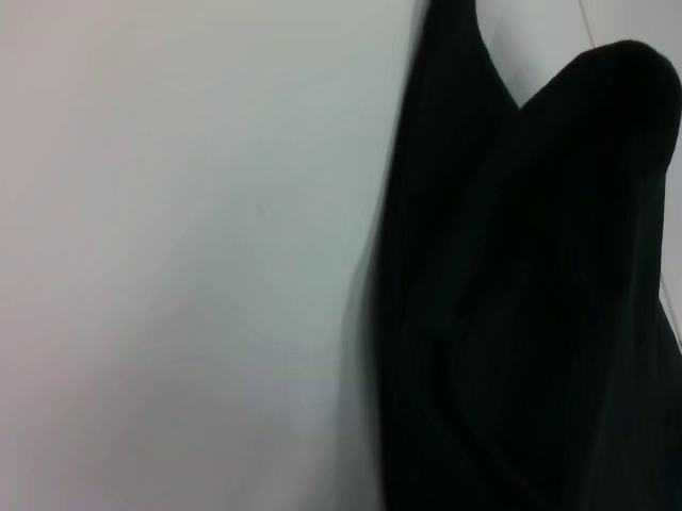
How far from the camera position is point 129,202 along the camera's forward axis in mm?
116

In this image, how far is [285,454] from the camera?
147mm

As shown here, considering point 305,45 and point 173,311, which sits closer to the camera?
point 173,311

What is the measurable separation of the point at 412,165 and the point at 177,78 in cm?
8.8

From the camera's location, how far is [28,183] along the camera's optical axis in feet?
0.333

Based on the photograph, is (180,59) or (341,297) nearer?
(180,59)

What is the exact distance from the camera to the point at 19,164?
0.330 ft

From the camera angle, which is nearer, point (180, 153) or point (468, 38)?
point (180, 153)

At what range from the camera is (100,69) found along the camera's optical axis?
11.2cm

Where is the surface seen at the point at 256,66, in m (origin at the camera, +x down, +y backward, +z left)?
(-0.043, -0.144, 0.017)

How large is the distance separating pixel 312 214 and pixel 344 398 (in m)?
0.048

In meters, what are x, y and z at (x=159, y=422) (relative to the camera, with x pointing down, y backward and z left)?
(0.030, -0.120, 0.032)

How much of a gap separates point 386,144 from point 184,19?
75mm

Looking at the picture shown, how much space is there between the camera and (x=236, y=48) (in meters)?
0.140

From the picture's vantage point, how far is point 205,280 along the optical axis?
0.426 ft

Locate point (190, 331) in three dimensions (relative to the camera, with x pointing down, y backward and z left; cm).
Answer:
(1.4, -12.6, 2.8)

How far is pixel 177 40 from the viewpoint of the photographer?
0.126 metres

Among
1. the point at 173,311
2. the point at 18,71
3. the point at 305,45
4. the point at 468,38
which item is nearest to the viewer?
the point at 18,71

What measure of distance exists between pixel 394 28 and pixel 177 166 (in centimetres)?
9.8

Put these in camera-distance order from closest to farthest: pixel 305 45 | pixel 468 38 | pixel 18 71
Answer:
pixel 18 71 → pixel 305 45 → pixel 468 38

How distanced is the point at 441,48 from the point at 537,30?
0.340 feet

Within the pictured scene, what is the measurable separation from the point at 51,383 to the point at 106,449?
1.6 centimetres

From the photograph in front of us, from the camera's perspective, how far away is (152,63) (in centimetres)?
12.2
